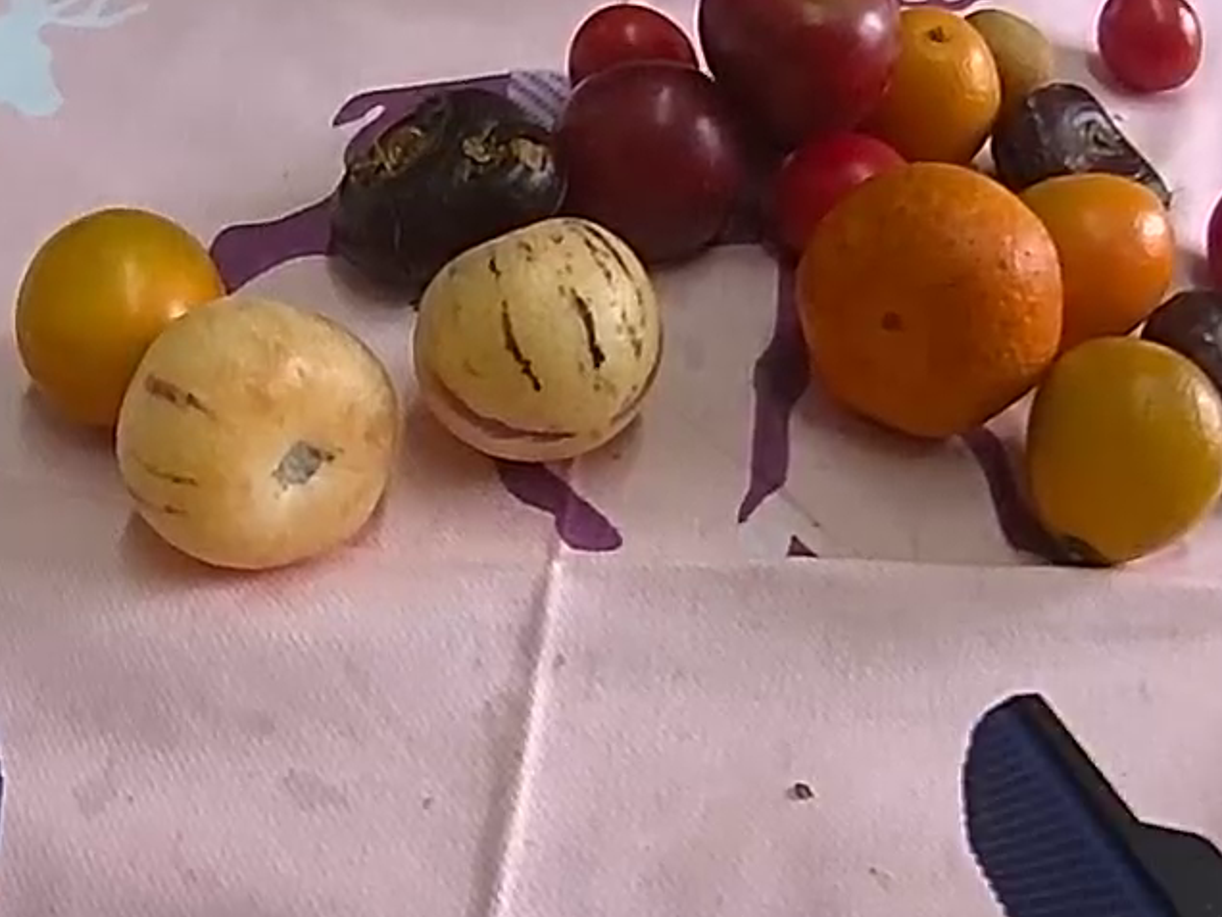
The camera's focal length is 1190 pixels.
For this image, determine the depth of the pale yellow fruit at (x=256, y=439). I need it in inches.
6.4 inches.

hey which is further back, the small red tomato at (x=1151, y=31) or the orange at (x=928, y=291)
The small red tomato.

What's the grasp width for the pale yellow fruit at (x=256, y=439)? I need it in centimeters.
4.1 centimeters.

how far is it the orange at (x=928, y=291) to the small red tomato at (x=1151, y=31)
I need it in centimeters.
16.1 centimeters.

